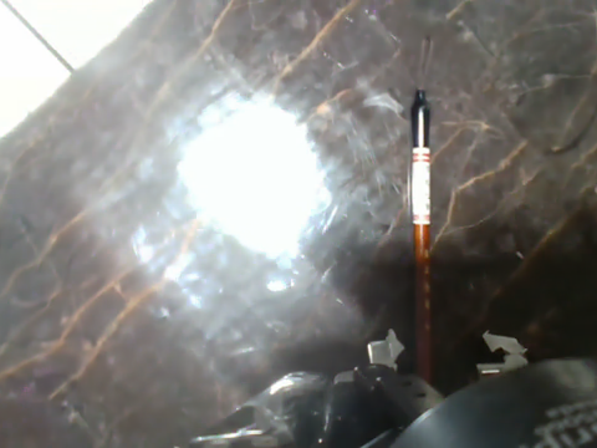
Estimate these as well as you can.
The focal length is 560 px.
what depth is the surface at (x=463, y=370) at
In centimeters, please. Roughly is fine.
27 cm
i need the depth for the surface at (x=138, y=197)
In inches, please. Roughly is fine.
11 in
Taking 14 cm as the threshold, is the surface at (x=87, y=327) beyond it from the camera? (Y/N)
Y
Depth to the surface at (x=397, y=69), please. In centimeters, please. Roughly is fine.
27 cm
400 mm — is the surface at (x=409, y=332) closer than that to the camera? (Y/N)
Y
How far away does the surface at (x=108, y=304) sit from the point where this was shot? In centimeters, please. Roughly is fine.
27 cm
